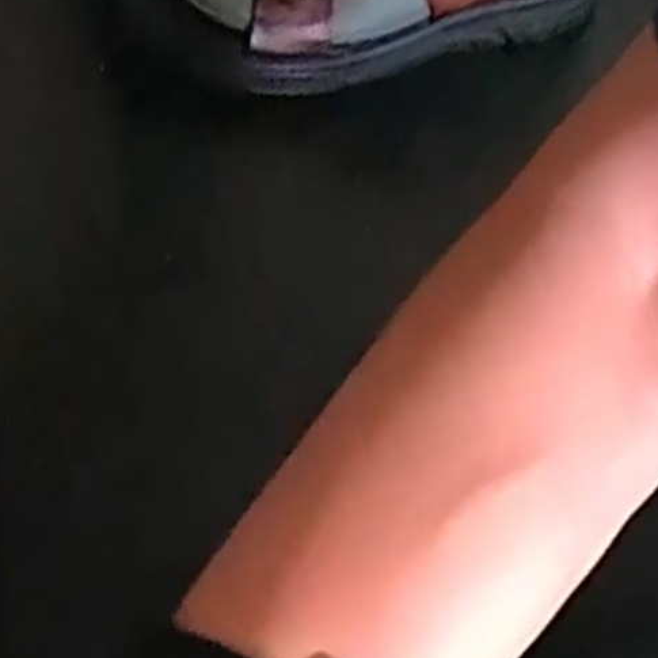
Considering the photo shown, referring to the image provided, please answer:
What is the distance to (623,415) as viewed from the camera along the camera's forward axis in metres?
0.262

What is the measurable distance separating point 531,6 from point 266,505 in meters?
0.474

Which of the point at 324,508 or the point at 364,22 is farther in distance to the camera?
the point at 364,22

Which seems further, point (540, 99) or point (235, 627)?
point (540, 99)

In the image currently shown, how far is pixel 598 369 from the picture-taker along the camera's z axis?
0.258 meters

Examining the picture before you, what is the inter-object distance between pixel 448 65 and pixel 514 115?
0.072 metres

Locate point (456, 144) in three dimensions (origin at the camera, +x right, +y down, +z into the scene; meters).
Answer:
(0.079, -0.116, 0.690)

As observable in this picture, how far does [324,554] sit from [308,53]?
0.407 m

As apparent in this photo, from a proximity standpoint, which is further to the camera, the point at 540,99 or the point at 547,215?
the point at 540,99

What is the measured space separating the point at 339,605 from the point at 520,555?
4.7 centimetres

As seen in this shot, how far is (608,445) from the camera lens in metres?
0.261

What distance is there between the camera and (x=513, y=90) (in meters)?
0.685

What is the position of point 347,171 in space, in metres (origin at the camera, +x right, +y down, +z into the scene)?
(0.011, -0.097, 0.671)

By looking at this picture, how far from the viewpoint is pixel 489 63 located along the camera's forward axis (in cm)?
66.2

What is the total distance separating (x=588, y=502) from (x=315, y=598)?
0.072 metres

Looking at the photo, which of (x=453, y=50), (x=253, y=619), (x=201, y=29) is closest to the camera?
(x=253, y=619)

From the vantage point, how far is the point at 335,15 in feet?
1.934

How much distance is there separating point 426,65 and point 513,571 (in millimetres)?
435

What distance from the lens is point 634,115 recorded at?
25.9 centimetres

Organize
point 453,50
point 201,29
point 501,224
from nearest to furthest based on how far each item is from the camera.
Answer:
1. point 501,224
2. point 201,29
3. point 453,50

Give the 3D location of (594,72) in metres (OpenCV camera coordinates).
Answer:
(0.167, -0.162, 0.704)

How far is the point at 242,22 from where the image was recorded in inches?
22.57

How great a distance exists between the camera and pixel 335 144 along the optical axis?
651 mm
